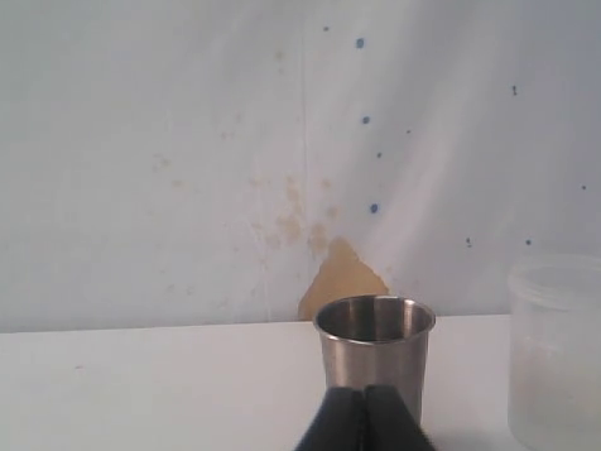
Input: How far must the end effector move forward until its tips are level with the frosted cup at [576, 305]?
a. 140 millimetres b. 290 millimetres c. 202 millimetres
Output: b.
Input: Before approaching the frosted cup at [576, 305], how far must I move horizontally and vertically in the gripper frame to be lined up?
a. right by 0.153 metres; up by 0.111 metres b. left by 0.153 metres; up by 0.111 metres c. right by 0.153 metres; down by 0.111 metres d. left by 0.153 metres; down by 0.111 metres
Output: c.
